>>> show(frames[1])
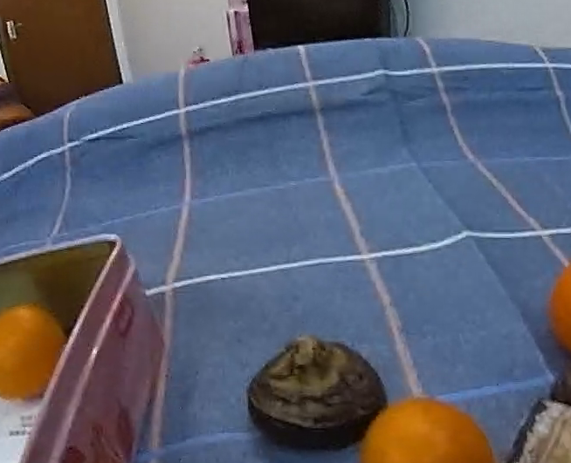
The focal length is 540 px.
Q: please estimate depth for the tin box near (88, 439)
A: Approx. 134mm
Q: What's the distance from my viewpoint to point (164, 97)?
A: Approx. 372mm
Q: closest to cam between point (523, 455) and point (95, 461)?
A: Point (523, 455)
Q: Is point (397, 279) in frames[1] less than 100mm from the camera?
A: No
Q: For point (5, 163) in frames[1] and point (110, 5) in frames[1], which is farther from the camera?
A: Point (110, 5) in frames[1]
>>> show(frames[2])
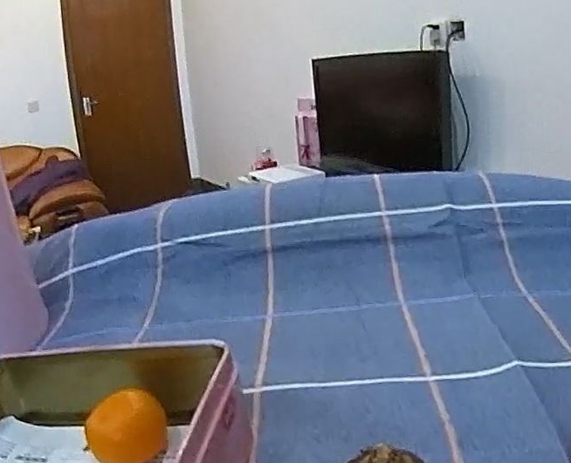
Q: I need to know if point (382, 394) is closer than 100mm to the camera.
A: No
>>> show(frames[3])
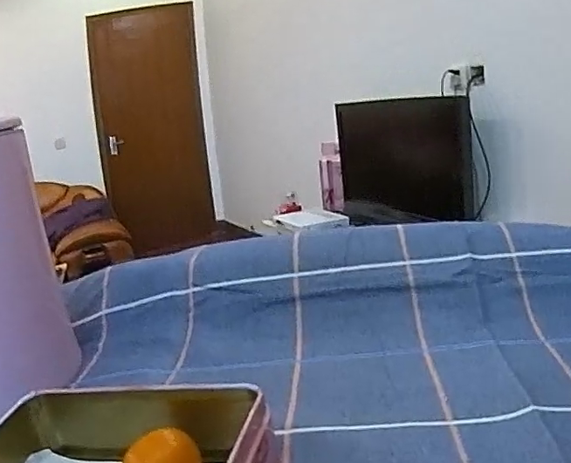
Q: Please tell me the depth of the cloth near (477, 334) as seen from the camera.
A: Approx. 361mm
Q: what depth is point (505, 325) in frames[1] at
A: Approx. 184mm
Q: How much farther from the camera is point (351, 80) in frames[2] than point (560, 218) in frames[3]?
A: 516mm
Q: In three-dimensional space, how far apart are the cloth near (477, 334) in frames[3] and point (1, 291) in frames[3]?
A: Approx. 345mm
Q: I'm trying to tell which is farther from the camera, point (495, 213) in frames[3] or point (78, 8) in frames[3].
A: Point (78, 8) in frames[3]
